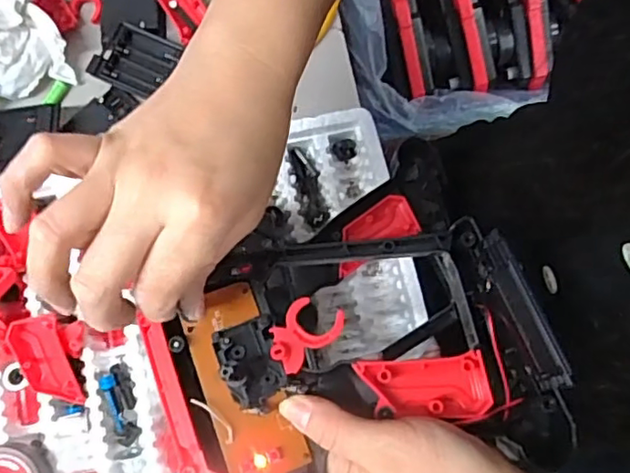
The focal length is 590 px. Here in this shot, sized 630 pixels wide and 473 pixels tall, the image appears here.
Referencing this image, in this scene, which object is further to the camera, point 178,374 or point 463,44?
point 463,44

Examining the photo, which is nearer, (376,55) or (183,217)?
(183,217)

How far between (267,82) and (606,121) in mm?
150

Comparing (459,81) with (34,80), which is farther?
(459,81)

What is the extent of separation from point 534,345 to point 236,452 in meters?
0.155

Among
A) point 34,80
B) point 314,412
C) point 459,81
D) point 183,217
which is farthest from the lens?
point 459,81

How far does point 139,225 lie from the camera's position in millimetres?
231

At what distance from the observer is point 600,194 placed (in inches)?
10.51

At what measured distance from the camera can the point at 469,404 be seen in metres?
0.308

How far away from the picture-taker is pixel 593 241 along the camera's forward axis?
30.9 cm

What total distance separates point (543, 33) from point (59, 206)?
0.669 metres

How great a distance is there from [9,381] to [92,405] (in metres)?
0.061

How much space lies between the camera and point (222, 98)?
253 mm

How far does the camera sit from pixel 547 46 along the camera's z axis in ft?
2.392

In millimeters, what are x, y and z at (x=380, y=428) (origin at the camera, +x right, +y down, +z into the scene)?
(30, 88, 273)

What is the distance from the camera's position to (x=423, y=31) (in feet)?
2.335

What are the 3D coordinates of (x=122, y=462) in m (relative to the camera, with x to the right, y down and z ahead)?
(-0.132, 0.155, 0.409)

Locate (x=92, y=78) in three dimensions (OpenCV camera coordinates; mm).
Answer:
(-179, -127, 478)

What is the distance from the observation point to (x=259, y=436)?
30.0 centimetres

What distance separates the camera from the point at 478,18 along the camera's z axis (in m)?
0.710

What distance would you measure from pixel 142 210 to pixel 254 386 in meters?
0.118

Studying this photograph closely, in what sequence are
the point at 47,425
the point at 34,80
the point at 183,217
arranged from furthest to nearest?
the point at 34,80 → the point at 47,425 → the point at 183,217

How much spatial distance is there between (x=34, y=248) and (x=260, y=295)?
0.127m
